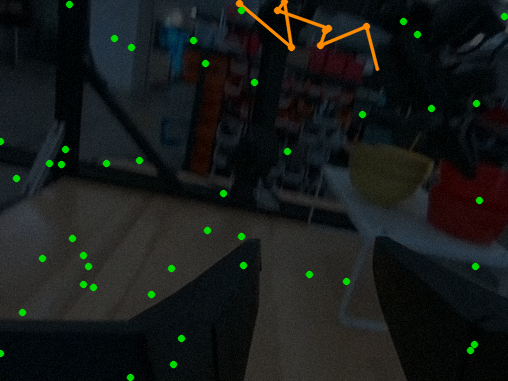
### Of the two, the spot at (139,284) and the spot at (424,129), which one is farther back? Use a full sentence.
As for the spot at (139,284) and the spot at (424,129), the farther away is the spot at (139,284).

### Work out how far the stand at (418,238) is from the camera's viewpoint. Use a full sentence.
The image puts the stand at (418,238) at a depth of 425 mm.

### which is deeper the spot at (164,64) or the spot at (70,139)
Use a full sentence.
Of the spot at (164,64) and the spot at (70,139), the one with the larger depth is the spot at (164,64).

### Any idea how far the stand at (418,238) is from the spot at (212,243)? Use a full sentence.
The distance separating the stand at (418,238) and the spot at (212,243) is roughly 332 mm.

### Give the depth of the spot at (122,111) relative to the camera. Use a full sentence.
The spot at (122,111) has a depth from the camera of 710 mm.

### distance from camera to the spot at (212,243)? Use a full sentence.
Measured from the camera, the spot at (212,243) is 594 mm away.

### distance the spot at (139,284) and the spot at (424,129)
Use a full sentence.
distance from the spot at (139,284) to the spot at (424,129) is roughly 403 mm

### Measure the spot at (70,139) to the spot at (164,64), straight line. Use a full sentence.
The spot at (164,64) lies at a distance from the spot at (70,139) of about 4893 mm.

